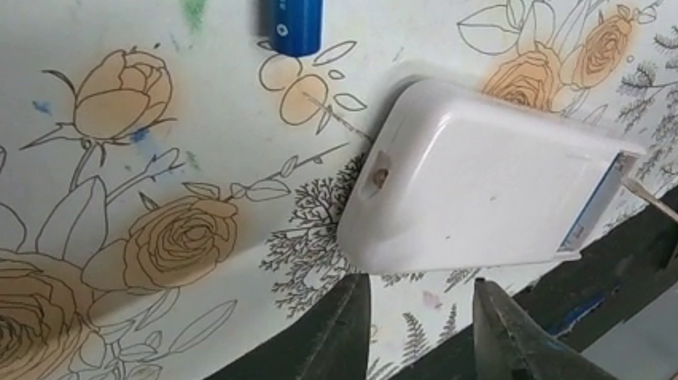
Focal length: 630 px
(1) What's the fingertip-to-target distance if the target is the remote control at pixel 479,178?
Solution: 39 mm
